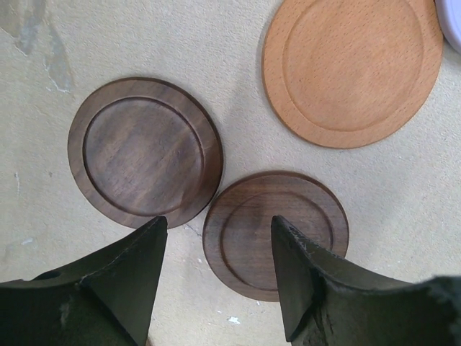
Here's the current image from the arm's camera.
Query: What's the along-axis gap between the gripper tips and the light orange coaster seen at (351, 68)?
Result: Moving straight along its axis, the tool tip reaches the level of the light orange coaster seen at (351, 68) after 2.2 inches.
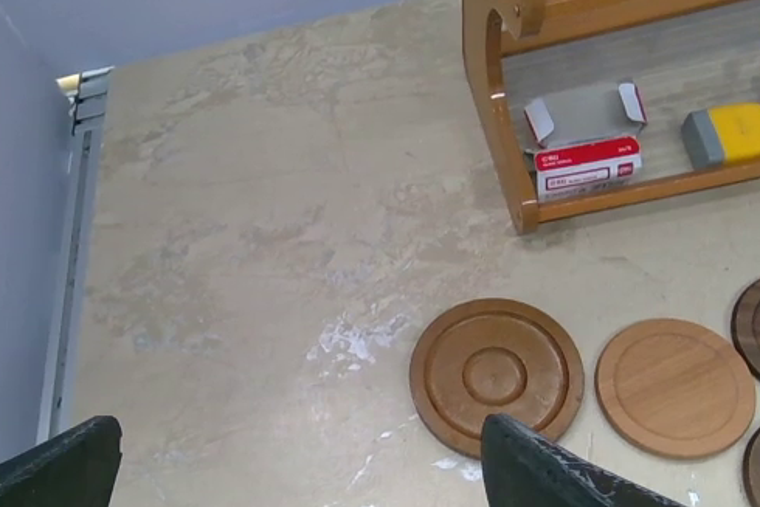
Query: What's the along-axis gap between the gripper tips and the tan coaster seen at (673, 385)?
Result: Moving straight along its axis, the tool tip reaches the level of the tan coaster seen at (673, 385) after 5.5 inches.
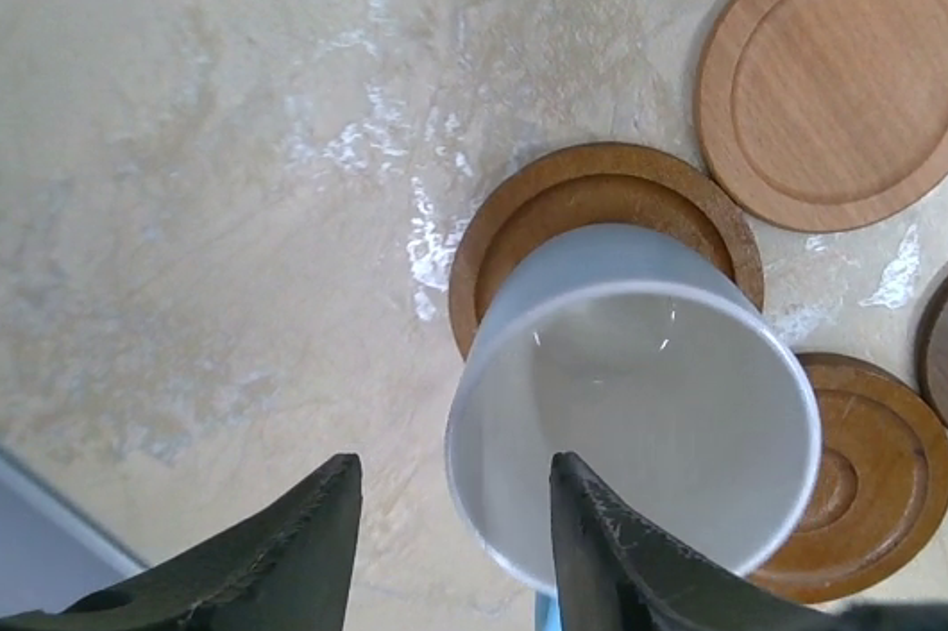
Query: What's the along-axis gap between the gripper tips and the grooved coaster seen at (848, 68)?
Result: Moving straight along its axis, the tool tip reaches the level of the grooved coaster seen at (848, 68) after 5.0 inches.
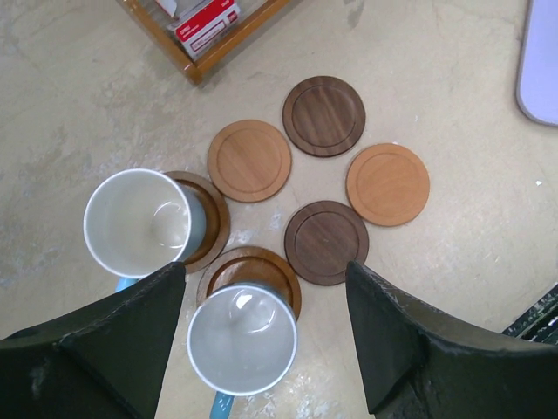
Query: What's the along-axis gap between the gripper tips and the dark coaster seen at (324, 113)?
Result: Moving straight along its axis, the tool tip reaches the level of the dark coaster seen at (324, 113) after 9.7 inches.
